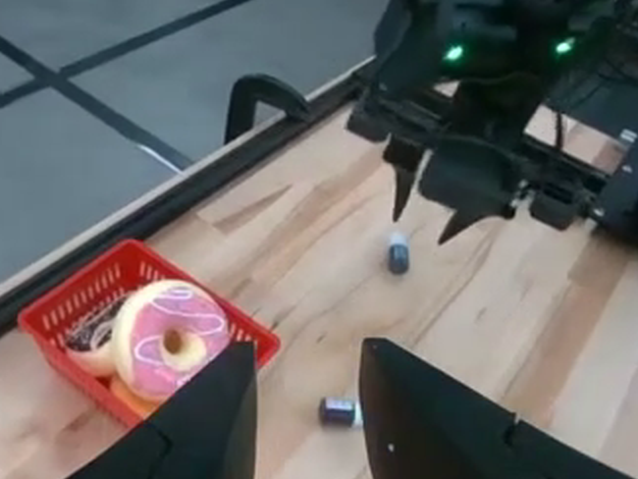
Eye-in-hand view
**Question:** At what distance from the camera does the red basket at (x=81, y=315) appear? Give it in metres.
**Answer:** The red basket at (x=81, y=315) is at a depth of 0.463 metres.

**Question:** Guess how far the surface at (x=350, y=142) is from the lens. Give it in metres.
**Answer:** The picture puts the surface at (x=350, y=142) at a depth of 0.748 metres.

**Question:** What's the 3D distance the donut at (x=165, y=336) to the red basket at (x=81, y=315)? Give it in metres.
**Answer:** The donut at (x=165, y=336) and the red basket at (x=81, y=315) sit about 0.092 metres from each other.

**Question:** How far is the surface at (x=87, y=69) from me, looking through this camera? Give it in metres.
**Answer:** Measured from the camera, the surface at (x=87, y=69) is 2.314 metres away.

**Question:** Tell me the distance from the viewpoint to the donut at (x=165, y=336). Give it in metres.
**Answer:** In this image, the depth of the donut at (x=165, y=336) is roughly 0.414 metres.

**Question:** Give an estimate of the distance between the surface at (x=350, y=142) and the surface at (x=130, y=456). Give it in metres.
**Answer:** Measured point to point, the surface at (x=350, y=142) and the surface at (x=130, y=456) are 0.700 metres apart.

**Question:** Of the surface at (x=271, y=61) and the surface at (x=456, y=52), which lies nearer to the camera?
**Answer:** Looking at the surface at (x=271, y=61) and the surface at (x=456, y=52), the camera sits closer to the surface at (x=456, y=52).

**Question:** Tell me the distance between the camera and the surface at (x=426, y=450). Give it in metres.
**Answer:** The estimated depth of the surface at (x=426, y=450) from the camera is 0.077 metres.

